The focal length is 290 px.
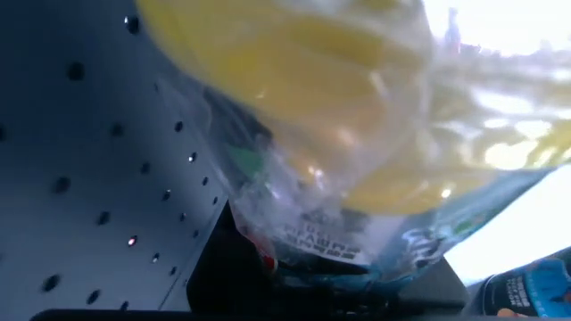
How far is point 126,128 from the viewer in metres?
0.111

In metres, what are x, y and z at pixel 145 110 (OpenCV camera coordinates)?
(-0.057, -0.023, 0.118)

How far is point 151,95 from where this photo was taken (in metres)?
0.117

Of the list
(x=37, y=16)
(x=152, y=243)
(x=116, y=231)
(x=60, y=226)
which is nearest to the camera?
(x=37, y=16)

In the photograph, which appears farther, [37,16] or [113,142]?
[113,142]

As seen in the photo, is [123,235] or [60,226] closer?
[60,226]

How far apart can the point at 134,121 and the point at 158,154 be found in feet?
0.077

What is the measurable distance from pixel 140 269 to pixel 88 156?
7.2 centimetres

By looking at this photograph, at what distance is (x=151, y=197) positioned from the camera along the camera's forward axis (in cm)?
13.8

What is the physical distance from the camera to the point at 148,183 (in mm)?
133

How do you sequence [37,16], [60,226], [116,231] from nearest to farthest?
1. [37,16]
2. [60,226]
3. [116,231]

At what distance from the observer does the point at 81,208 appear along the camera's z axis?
102mm

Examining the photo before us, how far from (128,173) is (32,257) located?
0.134 ft

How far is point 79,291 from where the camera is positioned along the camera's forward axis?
112mm

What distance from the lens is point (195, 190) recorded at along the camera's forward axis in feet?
0.575

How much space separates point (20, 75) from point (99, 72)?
2.3 centimetres

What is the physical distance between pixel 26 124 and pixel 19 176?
1.4 cm

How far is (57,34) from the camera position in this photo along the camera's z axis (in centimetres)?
7.9

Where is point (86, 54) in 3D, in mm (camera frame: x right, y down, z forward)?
(-61, -34, 88)

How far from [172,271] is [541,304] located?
0.868ft

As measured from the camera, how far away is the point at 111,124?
0.342ft

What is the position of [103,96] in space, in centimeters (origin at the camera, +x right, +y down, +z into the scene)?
(-6.1, -2.3, 9.7)

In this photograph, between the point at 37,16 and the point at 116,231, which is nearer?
the point at 37,16
